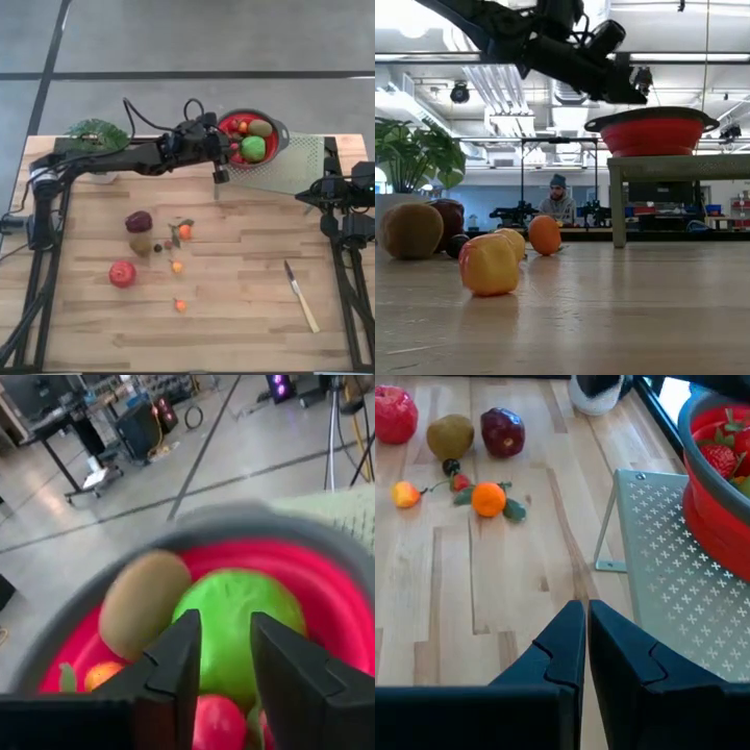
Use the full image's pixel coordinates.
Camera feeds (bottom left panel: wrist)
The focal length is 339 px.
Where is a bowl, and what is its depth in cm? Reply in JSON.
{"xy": [348, 598], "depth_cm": 15.8}
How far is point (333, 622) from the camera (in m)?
0.168
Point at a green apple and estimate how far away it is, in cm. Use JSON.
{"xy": [233, 620], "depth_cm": 15.9}
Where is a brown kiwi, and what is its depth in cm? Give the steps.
Location: (141, 598)
Endpoints: (104, 641), (181, 558)
Size in pixels = √((181 − 104)² + (641 − 558)²) = 113 px
True size ≈ 6.9 cm
Depth = focal length × true size / size in pixels = 339 × 6.9 / 113 = 20.7 cm
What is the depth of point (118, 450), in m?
4.053
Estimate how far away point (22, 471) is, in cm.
536.3
